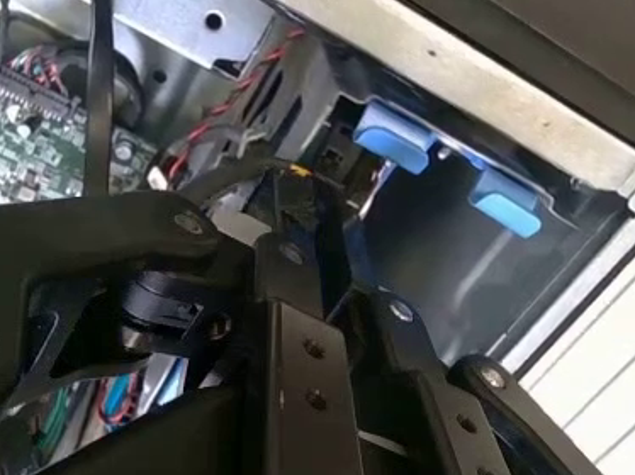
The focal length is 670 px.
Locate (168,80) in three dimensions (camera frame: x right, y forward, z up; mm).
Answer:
(-63, 283, 67)

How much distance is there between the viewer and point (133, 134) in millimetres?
284

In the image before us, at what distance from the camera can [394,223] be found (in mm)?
253

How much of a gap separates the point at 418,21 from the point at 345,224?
0.150 ft

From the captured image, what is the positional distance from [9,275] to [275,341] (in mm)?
34

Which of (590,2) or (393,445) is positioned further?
(590,2)

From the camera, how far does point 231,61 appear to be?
194mm

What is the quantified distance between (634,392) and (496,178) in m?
0.307

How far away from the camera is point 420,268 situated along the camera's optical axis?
0.227 metres

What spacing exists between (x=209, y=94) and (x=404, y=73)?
0.176m

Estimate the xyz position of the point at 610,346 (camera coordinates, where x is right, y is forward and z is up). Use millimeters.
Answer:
(165, 385, -62)

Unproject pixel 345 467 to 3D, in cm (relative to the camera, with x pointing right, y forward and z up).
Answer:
(0.3, 7.4, -2.6)

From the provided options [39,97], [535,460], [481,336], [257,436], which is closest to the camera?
[257,436]

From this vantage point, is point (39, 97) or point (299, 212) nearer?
point (299, 212)

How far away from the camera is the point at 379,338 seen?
115 mm

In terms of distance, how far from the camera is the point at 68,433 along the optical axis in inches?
11.55

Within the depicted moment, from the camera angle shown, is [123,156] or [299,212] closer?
[299,212]

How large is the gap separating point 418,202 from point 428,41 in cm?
12.5

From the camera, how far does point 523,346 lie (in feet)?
0.538

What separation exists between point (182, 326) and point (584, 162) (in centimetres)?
8.7

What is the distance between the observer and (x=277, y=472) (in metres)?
0.068

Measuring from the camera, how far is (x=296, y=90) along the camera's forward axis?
187 millimetres

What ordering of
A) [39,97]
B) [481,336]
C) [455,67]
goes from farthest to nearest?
[39,97], [481,336], [455,67]
